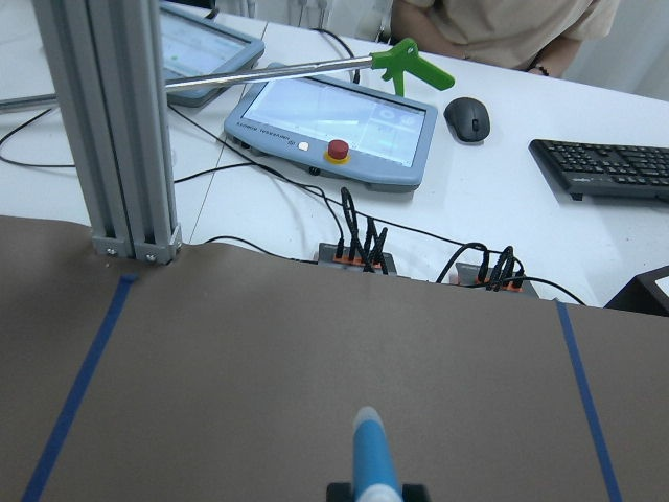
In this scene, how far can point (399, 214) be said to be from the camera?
2.227 ft

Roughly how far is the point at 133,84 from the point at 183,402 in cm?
22.1

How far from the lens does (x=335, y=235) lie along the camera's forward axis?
0.633 m

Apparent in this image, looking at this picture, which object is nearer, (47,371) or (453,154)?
(47,371)

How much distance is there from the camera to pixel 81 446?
0.320m

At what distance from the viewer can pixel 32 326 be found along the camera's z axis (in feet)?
1.214

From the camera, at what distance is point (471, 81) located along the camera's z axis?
97.0cm

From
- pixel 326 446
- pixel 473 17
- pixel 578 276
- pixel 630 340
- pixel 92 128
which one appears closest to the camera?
pixel 92 128

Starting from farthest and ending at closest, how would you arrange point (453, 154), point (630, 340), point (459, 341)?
point (453, 154)
point (630, 340)
point (459, 341)

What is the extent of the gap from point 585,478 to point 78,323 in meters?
0.406

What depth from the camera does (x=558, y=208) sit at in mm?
744

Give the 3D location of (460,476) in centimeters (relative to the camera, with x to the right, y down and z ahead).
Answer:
(9.1, 16.4, 34.8)

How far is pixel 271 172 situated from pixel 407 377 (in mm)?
395

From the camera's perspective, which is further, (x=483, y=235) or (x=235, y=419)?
(x=483, y=235)

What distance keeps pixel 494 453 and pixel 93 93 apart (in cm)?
37.8

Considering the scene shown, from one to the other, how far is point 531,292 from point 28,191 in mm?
631

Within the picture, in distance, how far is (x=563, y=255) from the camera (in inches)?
26.67

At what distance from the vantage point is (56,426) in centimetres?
32.6

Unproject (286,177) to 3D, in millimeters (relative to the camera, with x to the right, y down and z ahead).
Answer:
(-68, -103, 689)

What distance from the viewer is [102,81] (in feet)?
0.988

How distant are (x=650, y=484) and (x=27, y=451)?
44.8 cm

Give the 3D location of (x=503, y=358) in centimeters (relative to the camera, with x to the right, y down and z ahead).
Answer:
(14.8, 9.5, 42.2)

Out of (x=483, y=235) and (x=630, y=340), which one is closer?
(x=630, y=340)
